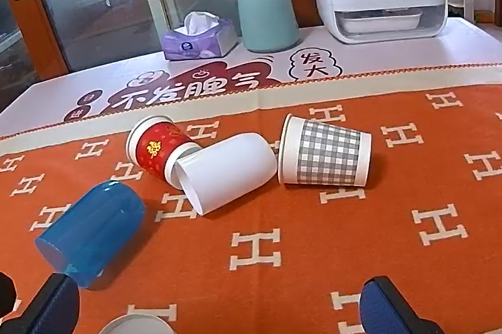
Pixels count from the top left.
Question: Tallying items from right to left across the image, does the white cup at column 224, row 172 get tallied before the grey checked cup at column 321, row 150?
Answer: No.

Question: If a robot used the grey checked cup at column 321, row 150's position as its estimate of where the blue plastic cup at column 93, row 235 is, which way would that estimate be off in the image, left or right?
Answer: Right.

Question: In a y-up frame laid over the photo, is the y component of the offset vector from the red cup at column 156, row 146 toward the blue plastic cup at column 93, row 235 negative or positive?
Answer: Negative.

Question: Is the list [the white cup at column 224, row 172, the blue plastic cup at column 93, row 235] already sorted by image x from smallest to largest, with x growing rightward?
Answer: No.

